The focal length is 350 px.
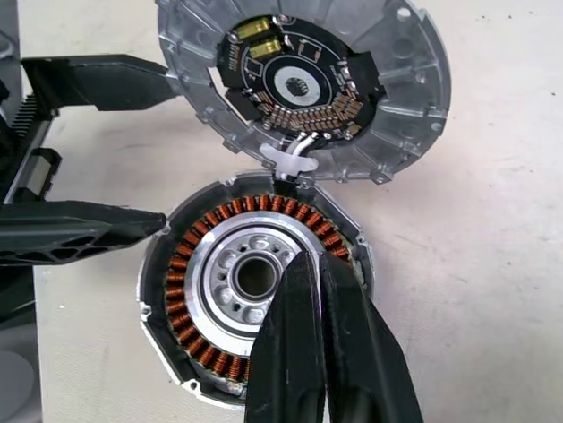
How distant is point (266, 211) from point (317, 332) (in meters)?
0.09

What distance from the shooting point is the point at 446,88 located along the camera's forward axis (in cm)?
8.8

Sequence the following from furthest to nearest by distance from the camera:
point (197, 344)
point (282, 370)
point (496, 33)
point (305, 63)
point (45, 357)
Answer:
1. point (496, 33)
2. point (45, 357)
3. point (197, 344)
4. point (305, 63)
5. point (282, 370)

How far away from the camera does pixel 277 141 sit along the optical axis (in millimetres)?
136

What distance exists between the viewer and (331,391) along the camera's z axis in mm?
64

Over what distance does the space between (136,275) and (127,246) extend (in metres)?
0.04

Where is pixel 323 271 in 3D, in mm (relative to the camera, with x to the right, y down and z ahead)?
(10, 14, 84)

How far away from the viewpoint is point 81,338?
15.8cm

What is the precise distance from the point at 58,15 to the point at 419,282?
325 millimetres

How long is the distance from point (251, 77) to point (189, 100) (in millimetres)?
27

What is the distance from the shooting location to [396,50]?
85mm

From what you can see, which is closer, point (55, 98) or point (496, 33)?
point (55, 98)

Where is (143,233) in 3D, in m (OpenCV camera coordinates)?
(-0.050, 0.008, 0.128)

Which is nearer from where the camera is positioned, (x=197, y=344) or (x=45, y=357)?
(x=197, y=344)

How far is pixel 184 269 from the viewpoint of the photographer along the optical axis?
0.14 m

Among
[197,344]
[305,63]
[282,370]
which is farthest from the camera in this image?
[197,344]

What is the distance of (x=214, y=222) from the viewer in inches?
5.88

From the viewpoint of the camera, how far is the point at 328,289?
0.08 m

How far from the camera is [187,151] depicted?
199mm

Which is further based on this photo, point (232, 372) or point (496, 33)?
point (496, 33)

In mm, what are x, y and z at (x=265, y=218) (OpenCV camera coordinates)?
(-7, 3, 148)

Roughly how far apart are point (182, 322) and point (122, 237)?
0.125ft

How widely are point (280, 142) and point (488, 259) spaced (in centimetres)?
10.2
